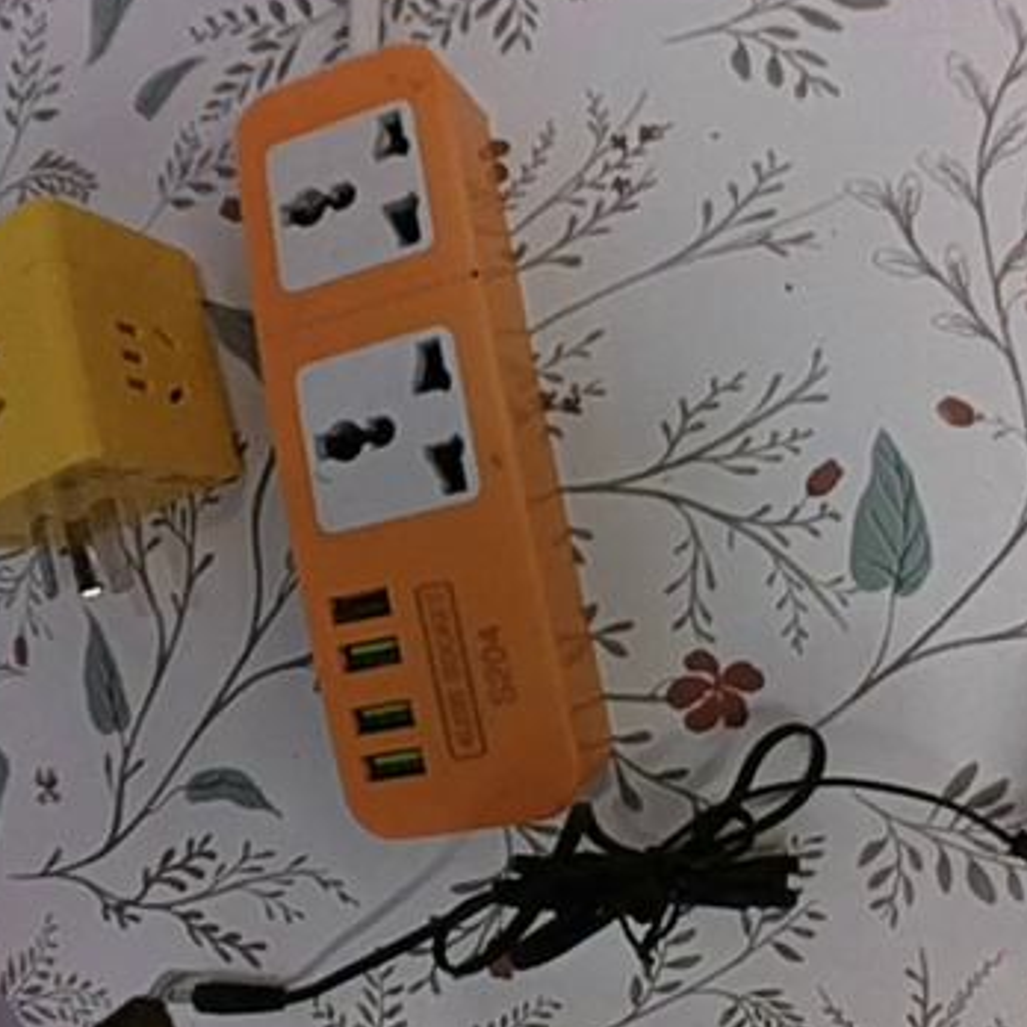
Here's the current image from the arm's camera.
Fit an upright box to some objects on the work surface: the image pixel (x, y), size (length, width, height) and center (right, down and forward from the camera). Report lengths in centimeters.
1. orange power strip: [441, 591], [15.4, 5.3, 3.2], [-1.8, -1.7, 20.5] cm

